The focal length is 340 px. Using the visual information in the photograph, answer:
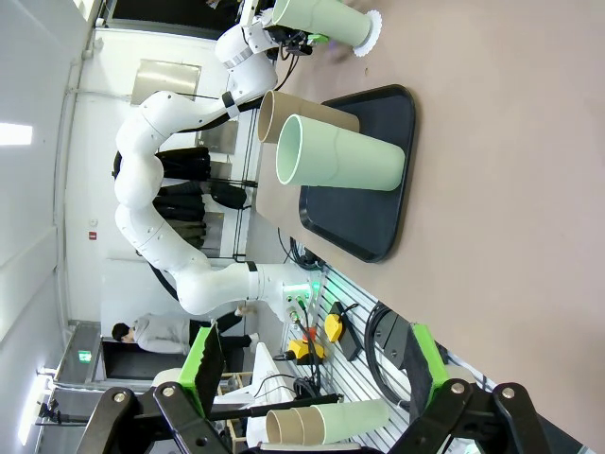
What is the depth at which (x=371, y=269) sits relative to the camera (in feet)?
1.681

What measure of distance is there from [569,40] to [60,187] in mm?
4541

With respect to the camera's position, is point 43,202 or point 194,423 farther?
point 43,202

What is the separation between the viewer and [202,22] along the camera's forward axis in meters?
3.727

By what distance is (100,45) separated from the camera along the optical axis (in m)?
3.278

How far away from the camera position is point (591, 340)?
7.89 inches

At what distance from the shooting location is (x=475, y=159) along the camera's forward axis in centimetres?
33.7

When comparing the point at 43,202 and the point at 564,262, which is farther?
the point at 43,202

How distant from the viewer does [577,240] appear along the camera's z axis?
22.5 centimetres

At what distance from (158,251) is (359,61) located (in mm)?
666

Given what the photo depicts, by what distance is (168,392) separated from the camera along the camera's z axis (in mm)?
97

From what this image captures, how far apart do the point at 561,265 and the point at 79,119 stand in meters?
4.619

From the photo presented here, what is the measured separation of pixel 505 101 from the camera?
0.295 metres

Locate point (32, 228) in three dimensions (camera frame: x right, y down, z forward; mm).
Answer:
(-2829, -88, 2799)

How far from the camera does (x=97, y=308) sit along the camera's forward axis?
4069 mm

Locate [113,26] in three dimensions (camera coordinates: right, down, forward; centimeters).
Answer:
(-243.8, -270.0, 335.1)

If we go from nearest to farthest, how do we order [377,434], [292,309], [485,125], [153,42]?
1. [485,125]
2. [377,434]
3. [292,309]
4. [153,42]

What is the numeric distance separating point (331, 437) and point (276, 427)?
0.353 feet

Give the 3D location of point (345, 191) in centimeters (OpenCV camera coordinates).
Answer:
(7.4, -7.9, 59.5)

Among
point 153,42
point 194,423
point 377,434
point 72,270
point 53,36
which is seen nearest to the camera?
point 194,423

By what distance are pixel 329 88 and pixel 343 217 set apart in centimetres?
28.7

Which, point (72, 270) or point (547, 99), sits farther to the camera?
point (72, 270)

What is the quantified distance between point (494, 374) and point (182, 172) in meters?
3.961
